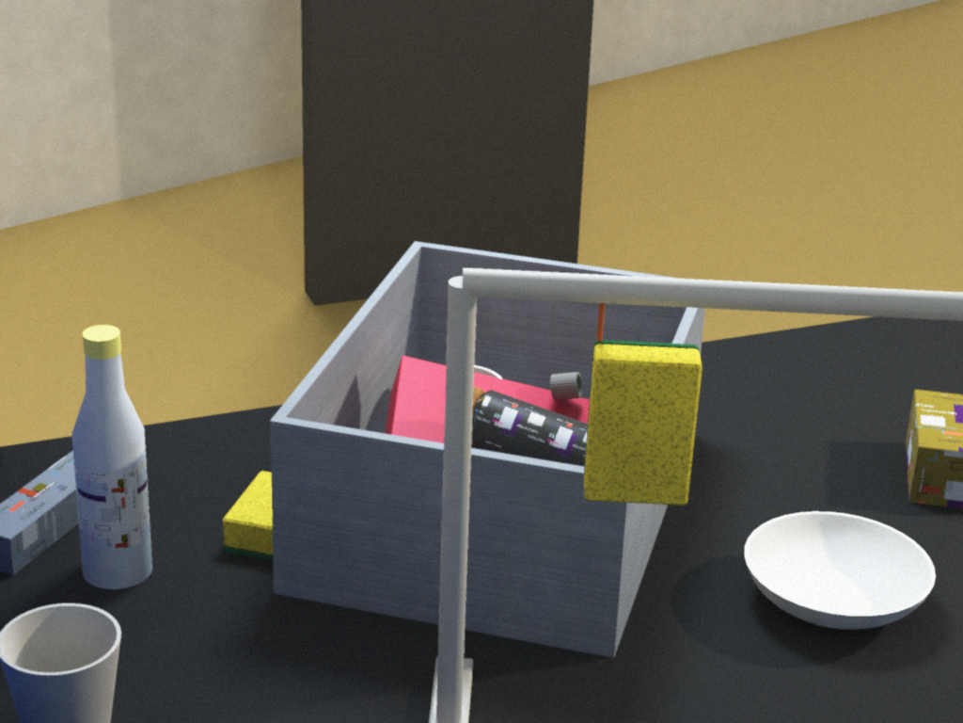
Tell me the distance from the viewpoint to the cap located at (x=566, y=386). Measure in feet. It's 5.3 ft away.
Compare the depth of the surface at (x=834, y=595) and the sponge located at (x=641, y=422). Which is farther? The surface at (x=834, y=595), by depth.
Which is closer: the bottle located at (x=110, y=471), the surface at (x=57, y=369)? The bottle located at (x=110, y=471) is nearer.
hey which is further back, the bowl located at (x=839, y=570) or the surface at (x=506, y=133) The surface at (x=506, y=133), it's more distant.
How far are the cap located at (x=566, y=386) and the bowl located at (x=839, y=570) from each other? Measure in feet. The distance is about 1.0 ft.
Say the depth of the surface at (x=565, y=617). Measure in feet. Maybe 4.8 ft.
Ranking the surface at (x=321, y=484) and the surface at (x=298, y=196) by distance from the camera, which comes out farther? Farther: the surface at (x=298, y=196)
